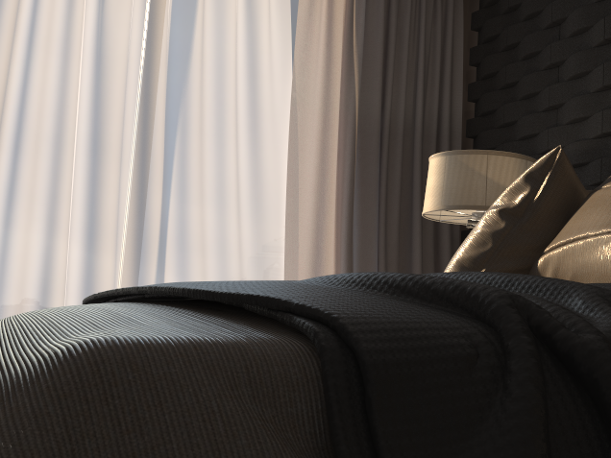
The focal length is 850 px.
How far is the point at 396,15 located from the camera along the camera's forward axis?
14.4ft

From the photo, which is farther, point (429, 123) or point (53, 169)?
point (429, 123)

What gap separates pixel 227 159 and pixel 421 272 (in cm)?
109

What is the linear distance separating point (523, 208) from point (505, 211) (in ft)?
0.15

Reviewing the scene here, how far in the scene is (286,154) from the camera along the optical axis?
4132mm

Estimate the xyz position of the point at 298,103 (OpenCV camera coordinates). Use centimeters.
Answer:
(-3, -61, 413)

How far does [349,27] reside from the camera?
426cm

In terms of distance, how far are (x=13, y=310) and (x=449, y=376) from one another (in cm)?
323

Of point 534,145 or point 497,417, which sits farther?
point 534,145

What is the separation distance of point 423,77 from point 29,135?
6.28 ft

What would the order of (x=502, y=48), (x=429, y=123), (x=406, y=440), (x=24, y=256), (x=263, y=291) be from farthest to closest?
(x=429, y=123) > (x=502, y=48) > (x=24, y=256) > (x=263, y=291) > (x=406, y=440)

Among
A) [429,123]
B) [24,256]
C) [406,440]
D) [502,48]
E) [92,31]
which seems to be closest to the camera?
[406,440]

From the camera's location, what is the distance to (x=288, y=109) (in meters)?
4.15

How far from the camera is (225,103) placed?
13.1 feet

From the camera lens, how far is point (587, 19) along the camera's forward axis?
345cm

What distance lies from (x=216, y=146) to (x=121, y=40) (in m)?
0.60

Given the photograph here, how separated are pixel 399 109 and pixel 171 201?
1.26 m

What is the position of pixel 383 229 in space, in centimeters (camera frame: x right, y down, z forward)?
(39, 1, 421)

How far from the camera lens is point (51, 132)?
3656 mm

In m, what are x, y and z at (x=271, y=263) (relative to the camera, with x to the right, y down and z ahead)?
(-0.15, 0.16, 4.04)

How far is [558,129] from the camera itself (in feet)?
11.8

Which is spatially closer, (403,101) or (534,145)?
(534,145)

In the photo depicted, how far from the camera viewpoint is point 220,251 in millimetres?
3946
